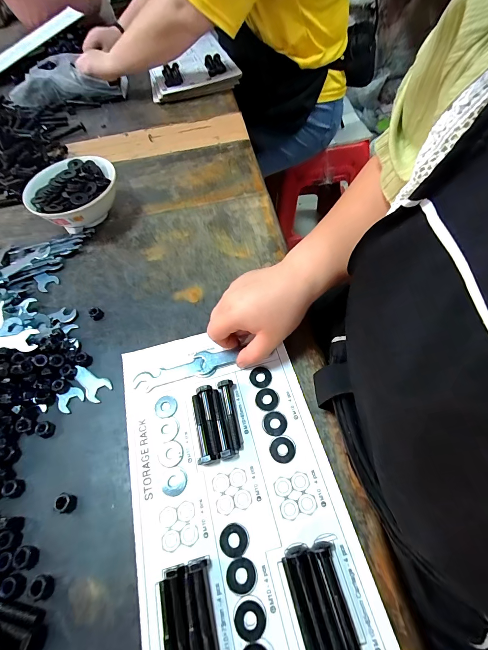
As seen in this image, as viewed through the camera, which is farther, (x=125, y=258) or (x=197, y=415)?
(x=125, y=258)

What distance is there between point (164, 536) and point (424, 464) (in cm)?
23.1

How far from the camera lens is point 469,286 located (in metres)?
0.148

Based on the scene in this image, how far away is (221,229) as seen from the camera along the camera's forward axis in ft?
1.544

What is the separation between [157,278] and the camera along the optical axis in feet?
1.411

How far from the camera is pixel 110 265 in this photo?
451 millimetres

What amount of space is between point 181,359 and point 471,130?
1.029ft

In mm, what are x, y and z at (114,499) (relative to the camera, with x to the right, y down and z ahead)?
(-127, 171, 294)

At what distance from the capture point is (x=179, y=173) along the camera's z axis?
55.5 cm

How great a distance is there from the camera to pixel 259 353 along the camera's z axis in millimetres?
313

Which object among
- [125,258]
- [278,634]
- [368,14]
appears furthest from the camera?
[368,14]

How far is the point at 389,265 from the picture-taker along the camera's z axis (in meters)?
0.205

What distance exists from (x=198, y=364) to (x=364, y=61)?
975mm

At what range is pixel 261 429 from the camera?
0.309 meters

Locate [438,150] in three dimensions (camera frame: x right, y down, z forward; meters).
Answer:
(0.109, -0.098, 0.167)

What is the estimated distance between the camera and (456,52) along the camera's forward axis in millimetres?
149

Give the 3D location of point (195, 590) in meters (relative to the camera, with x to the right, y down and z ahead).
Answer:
(-0.040, 0.219, 0.246)

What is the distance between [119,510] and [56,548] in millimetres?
61

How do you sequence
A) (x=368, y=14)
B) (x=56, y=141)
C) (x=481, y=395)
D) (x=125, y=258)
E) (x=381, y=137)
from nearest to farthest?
1. (x=481, y=395)
2. (x=381, y=137)
3. (x=125, y=258)
4. (x=56, y=141)
5. (x=368, y=14)

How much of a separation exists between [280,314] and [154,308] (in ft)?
0.622

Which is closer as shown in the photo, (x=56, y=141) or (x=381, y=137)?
(x=381, y=137)

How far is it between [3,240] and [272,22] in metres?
0.700

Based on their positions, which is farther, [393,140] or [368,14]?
[368,14]
